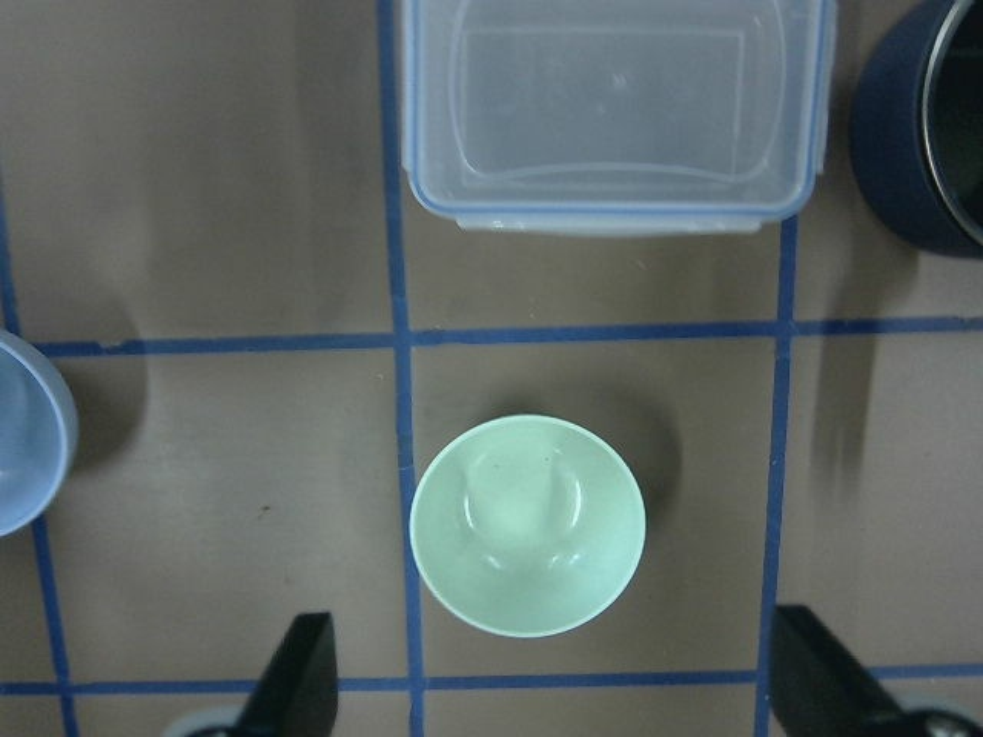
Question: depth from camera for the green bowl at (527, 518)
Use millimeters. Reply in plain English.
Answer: The distance from the camera to the green bowl at (527, 518) is 463 millimeters.

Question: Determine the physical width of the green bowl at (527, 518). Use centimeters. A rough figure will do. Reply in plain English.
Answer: The true width of the green bowl at (527, 518) is 13 centimeters.

